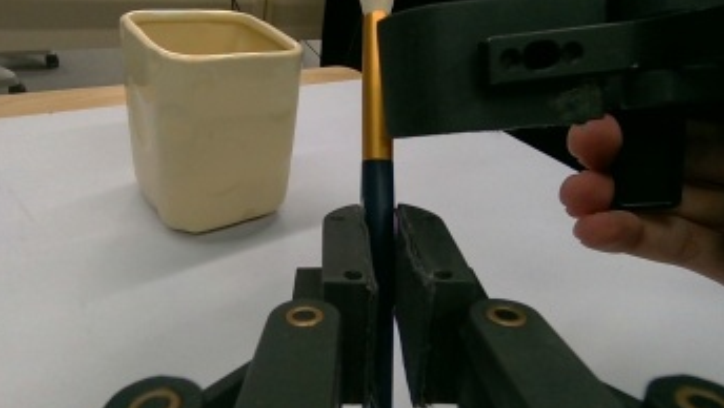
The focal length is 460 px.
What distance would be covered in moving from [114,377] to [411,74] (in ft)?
0.599

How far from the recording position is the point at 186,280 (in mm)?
237

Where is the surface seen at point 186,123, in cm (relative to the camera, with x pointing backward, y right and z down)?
(-21.9, -8.6, -4.0)

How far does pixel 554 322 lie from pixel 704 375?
8.1cm

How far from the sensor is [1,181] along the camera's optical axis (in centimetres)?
27.2

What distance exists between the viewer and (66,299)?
0.692 ft

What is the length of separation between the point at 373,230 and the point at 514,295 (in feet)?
0.717

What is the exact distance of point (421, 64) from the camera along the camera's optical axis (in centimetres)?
7.6

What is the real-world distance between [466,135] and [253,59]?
0.310m

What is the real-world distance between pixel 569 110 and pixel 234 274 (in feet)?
0.667

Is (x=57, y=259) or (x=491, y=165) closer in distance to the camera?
(x=57, y=259)

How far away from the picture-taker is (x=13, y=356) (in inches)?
7.14

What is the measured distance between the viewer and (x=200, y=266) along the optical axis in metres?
0.249

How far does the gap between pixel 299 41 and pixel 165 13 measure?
1.434 meters

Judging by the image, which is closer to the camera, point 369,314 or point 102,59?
point 369,314

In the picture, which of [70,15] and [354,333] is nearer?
[354,333]

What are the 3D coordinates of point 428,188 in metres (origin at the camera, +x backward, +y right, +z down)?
(-0.374, 0.053, -0.013)

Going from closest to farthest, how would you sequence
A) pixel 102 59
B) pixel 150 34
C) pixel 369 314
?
pixel 369 314 → pixel 150 34 → pixel 102 59

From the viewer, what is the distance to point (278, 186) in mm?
281

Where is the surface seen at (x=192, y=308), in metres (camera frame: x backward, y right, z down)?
(-0.223, -0.086, 0.053)

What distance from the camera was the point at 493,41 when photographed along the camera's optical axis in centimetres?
7.3

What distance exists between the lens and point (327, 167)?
369mm

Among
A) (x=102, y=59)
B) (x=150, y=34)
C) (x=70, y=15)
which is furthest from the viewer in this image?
(x=102, y=59)
